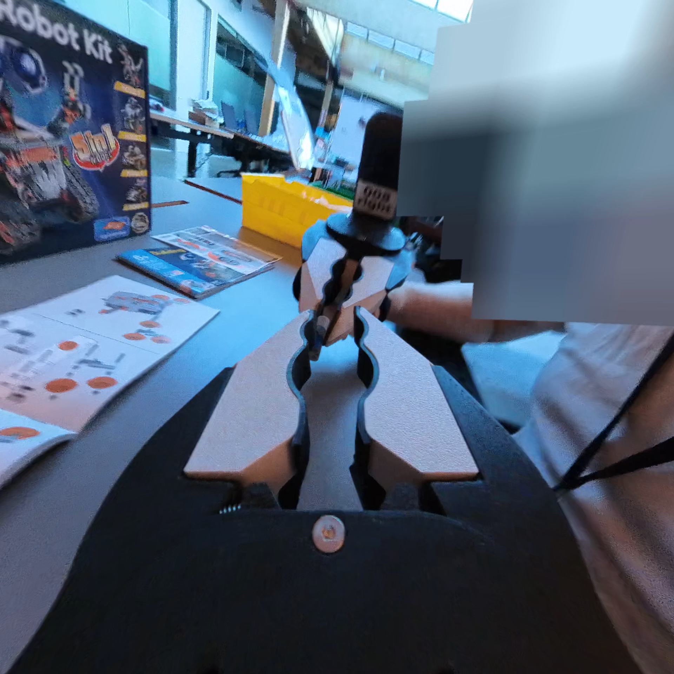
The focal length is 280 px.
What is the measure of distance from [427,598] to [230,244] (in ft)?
1.80

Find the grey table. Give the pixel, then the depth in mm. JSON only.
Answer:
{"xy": [233, 317], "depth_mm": 332}

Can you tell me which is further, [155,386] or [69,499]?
[155,386]

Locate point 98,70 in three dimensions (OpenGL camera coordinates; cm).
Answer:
(-24.8, 27.7, -29.4)

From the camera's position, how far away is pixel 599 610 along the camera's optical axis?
0.04 metres

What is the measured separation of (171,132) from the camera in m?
2.20

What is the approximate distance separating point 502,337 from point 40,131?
57.8cm

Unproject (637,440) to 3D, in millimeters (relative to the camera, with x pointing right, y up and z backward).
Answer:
(218, -75, -205)

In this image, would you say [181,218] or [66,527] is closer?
[66,527]

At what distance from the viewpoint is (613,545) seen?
0.651 ft

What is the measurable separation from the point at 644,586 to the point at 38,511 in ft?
1.16

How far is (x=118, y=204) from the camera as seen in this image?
37.3 centimetres

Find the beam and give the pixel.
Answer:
(320, 330)

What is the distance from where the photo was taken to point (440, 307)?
0.37m

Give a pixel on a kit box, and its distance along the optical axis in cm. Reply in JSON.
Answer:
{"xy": [73, 138], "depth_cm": 29.5}

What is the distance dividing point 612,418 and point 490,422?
9.19 inches

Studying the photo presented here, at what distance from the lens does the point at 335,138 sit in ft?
11.67

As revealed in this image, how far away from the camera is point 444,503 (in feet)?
0.19

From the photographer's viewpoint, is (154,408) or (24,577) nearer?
(24,577)

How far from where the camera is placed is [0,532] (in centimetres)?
13.3
